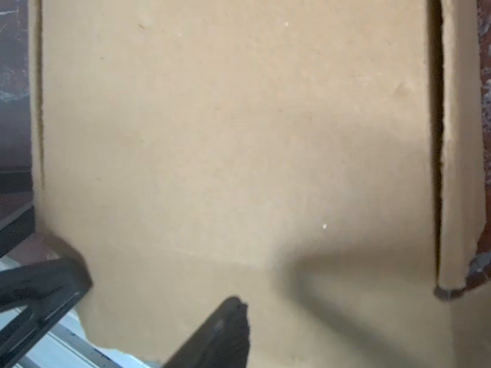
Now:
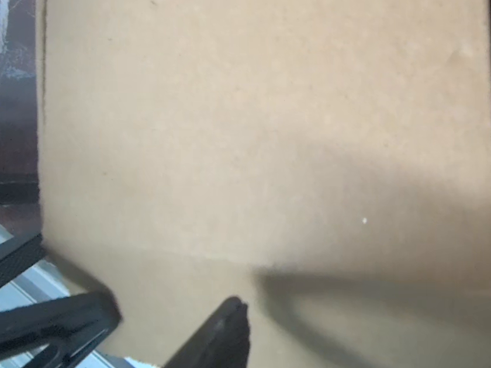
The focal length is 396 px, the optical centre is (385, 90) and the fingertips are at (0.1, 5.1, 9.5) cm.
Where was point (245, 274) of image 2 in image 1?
[225, 271]
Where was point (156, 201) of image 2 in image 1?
[147, 206]
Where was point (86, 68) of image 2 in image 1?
[76, 85]
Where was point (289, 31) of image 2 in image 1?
[261, 59]
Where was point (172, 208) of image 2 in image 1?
[160, 211]
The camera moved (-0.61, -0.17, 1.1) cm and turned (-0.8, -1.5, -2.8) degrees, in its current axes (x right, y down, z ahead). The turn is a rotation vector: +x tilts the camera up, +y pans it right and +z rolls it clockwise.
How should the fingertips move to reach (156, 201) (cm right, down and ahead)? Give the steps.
In image 1: (147, 206)
Lens distortion: small
Without the rotation = (147, 206) rotated by (0.8, 1.5, 2.8) degrees = (157, 187)
Parallax in y = 187 - 201 = -14 px
Pixels from centre = 187 - 90 = 97 px
Depth = (focal length × move down - pixels from centre × move ahead) / parallax = (396 × (-0.17) - 97 × 1.1) / (-14) = (-67.32 - 106.7) / (-14) = -174.02 / (-14) = 12.4 cm
Right of the camera ≈ -7.2 cm
Down from the camera ≈ 3.2 cm
Offset = (right, down, depth) - fingertips = (-7.2, 3.2, 12.4) - (0.1, 5.1, 9.5) = (-7.3, -1.9, 2.9) cm
Between the fingers? no
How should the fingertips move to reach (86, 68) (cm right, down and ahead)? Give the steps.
In image 1: (76, 85)
Lens distortion: small
Without the rotation = (76, 85) rotated by (0.8, 1.5, 2.8) degrees = (93, 65)
Parallax in x = 93 - 86 = 7 px, too small to triangulate
Depth ≈ 12.7 cm
Right of the camera = (x - centre x) × depth / focal length = (86 - 385) × 12.7 / 396 = -9.6 cm
Down from the camera = (y - centre y) × depth / focal length = (68 - 90) × 12.7 / 396 = -0.7 cm
Offset = (right, down, depth) - fingertips = (-9.6, -0.7, 12.7) - (0.1, 5.1, 9.5) = (-9.7, -5.8, 3.2) cm
Between the fingers? no
